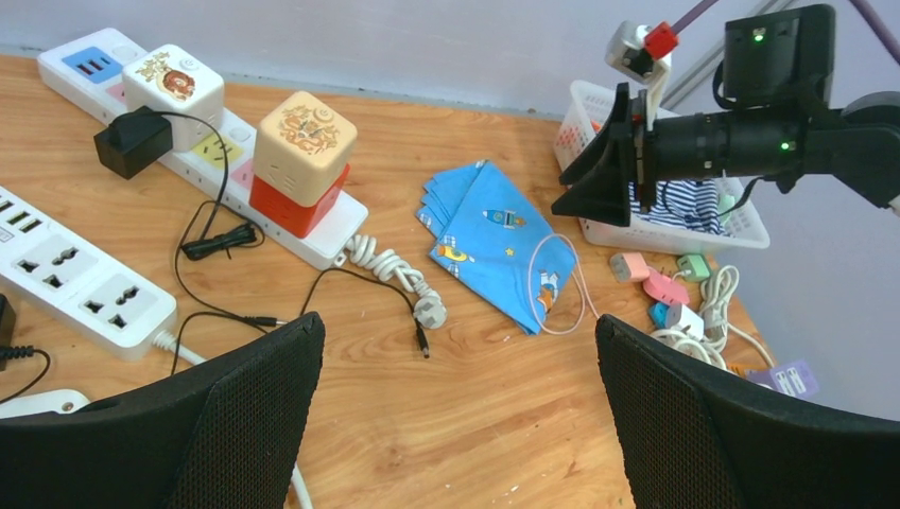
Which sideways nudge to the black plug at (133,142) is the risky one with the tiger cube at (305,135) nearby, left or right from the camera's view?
Right.

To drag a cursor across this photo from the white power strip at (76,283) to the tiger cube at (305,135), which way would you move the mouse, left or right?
Right.

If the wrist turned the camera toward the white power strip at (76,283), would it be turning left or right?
Left.

